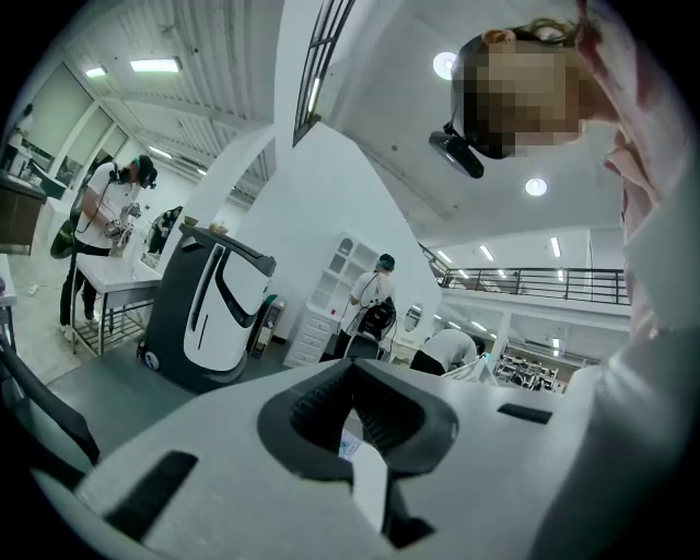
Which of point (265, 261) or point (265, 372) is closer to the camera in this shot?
point (265, 261)

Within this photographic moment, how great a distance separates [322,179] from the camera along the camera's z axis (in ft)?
7.739

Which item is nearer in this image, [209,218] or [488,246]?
[209,218]

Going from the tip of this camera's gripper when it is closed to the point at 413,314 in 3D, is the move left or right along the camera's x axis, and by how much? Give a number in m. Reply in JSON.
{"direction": "right", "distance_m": 1.327}

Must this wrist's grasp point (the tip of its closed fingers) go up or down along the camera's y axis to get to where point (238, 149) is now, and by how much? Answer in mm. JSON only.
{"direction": "up", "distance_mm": 1295}

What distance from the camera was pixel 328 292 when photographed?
2.253 meters

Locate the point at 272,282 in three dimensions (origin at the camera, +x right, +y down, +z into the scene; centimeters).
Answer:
(-104.6, 6.7, 214.5)

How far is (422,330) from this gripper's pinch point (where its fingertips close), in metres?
3.688

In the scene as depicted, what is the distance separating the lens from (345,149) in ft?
8.181

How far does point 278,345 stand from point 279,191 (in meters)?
2.201

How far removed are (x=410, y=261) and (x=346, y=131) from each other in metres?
4.856

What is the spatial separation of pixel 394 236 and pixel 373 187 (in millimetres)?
958

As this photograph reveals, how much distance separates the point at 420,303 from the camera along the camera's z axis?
125.66 inches

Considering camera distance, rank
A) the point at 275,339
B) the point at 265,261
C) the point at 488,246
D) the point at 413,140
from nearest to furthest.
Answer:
1. the point at 265,261
2. the point at 275,339
3. the point at 413,140
4. the point at 488,246

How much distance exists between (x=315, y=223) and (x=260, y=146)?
4.064ft

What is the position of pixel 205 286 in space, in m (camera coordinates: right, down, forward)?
(-0.838, 0.047, 0.781)

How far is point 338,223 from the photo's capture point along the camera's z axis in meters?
2.456

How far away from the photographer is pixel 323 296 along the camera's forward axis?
2.228 m

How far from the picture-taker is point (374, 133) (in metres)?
4.051

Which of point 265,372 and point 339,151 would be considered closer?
point 265,372

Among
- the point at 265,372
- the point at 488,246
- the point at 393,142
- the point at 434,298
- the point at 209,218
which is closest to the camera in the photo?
the point at 209,218

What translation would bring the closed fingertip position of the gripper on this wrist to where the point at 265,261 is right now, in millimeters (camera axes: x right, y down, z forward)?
(-573, -161, 929)

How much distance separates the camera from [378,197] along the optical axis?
2.734 m

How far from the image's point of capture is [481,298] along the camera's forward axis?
400.4 centimetres

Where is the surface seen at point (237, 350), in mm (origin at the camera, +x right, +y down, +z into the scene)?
(-765, 502, 957)

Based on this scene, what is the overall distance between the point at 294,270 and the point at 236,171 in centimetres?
140.4

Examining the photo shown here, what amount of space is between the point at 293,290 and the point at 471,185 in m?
5.804
